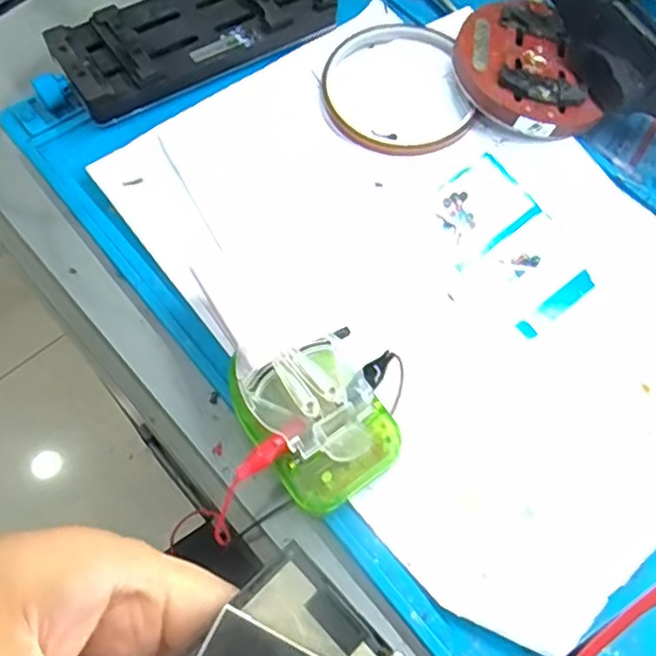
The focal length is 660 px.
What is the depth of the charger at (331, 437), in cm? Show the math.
Edges: (321, 339), (321, 516)
Real size ~ 7.0 cm
Size in pixels = 516 - 339 = 177 px
Distance = focal length * real size / size in pixels = 660 * 7.0 / 177 = 26.1 cm
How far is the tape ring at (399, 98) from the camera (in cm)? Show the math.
Edges: (324, 106), (474, 107)
Real size ~ 8.1 cm
Size in pixels = sqrt((474 - 324)**2 + (107 - 106)**2) = 150 px
Distance = focal length * real size / size in pixels = 660 * 8.1 / 150 = 35.6 cm
